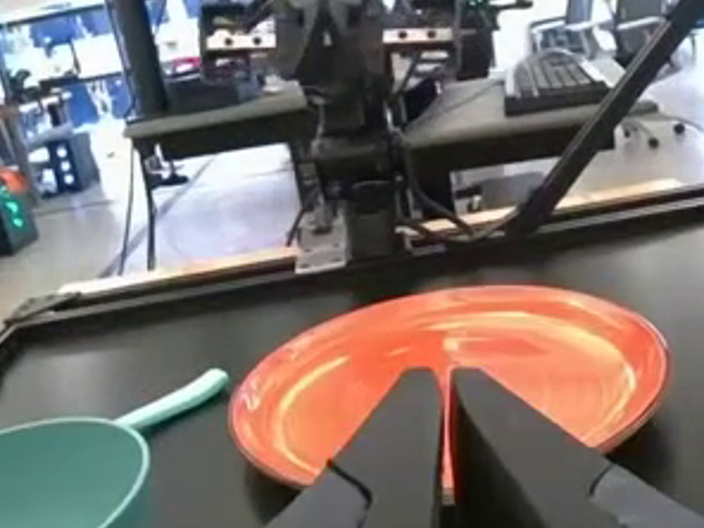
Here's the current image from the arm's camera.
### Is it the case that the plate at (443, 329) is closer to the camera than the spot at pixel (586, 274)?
Yes.

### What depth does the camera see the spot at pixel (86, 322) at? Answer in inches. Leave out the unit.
31.0

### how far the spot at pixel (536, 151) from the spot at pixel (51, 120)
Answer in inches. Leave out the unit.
194.8

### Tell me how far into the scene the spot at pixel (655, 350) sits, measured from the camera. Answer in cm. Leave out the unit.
45.3

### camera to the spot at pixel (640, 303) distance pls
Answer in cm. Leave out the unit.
58.6

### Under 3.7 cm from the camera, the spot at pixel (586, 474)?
No.

